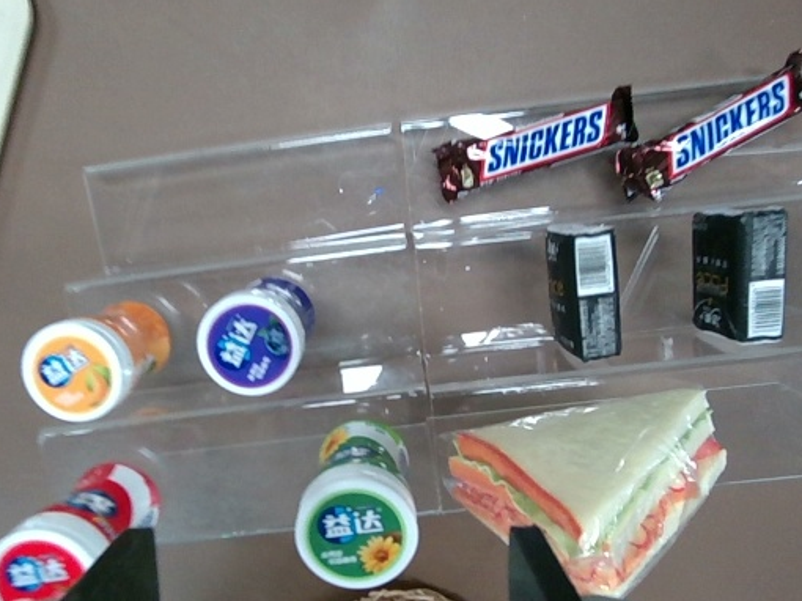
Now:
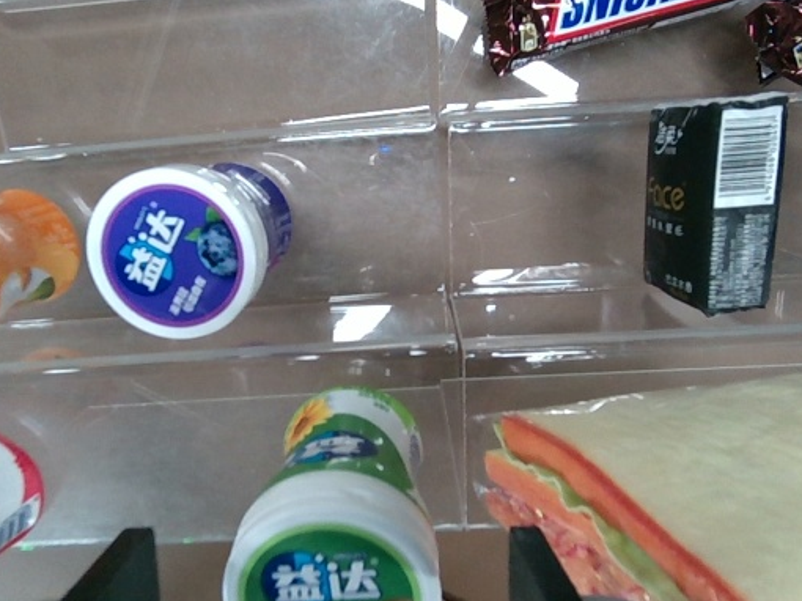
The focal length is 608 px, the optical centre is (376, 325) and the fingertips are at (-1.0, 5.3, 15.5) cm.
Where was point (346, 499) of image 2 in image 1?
[362, 476]
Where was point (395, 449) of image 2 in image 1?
[389, 454]
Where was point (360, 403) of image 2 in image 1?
[367, 429]
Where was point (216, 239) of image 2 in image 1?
[275, 334]
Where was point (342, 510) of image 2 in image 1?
[359, 482]
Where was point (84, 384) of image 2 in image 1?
[188, 429]
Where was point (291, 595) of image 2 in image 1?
[334, 532]
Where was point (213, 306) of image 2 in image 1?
[274, 374]
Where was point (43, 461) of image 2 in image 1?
[160, 483]
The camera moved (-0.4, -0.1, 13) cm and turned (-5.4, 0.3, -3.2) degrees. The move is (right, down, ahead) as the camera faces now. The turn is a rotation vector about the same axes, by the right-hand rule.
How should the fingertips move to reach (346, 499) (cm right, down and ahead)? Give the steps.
In image 1: (362, 476)
Lens distortion: small
With the camera's turn undone = (362, 476) rotated by (5.4, -0.3, 3.2) degrees = (352, 415)
Disparity in y = 415 - 499 = -84 px
Pixels from centre = 415 - 325 = 90 px
Depth = (focal length * move down - pixels from centre * move ahead) / disparity = (608 * (-0.1) - 90 * 13) / (-84) = (-60.8 - 1170) / (-84) = -1230.8 / (-84) = 14.7 cm
Right of the camera = (x - centre x) * depth / focal length = (346 - 376) * 14.7 / 608 = -0.7 cm
Down from the camera = (y - centre y) * depth / focal length = (499 - 325) * 14.7 / 608 = 4.2 cm
Offset = (right, down, depth) - fingertips = (-0.7, 4.2, 14.7) - (-1.0, 5.3, 15.5) = (0.3, -1.1, -0.8) cm
Would the fingertips close on that exact spot? maybe
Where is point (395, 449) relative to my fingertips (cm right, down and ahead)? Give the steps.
In image 1: (389, 454)
Lens distortion: small
With the camera's turn undone = (389, 454) rotated by (5.4, -0.3, 3.2) degrees = (380, 396)
Disparity in y = 396 - 449 = -53 px
Pixels from centre = 396 - 325 = 71 px
Depth = (focal length * move down - pixels from centre * move ahead) / disparity = (608 * (-0.1) - 71 * 13) / (-53) = (-60.8 - 923) / (-53) = -983.8 / (-53) = 18.6 cm
Right of the camera = (x - centre x) * depth / focal length = (395 - 376) * 18.6 / 608 = 0.6 cm
Down from the camera = (y - centre y) * depth / focal length = (449 - 325) * 18.6 / 608 = 3.8 cm
Offset = (right, down, depth) - fingertips = (0.6, 3.8, 18.6) - (-1.0, 5.3, 15.5) = (1.6, -1.5, 3.1) cm
Would the fingertips close on that exact spot? no
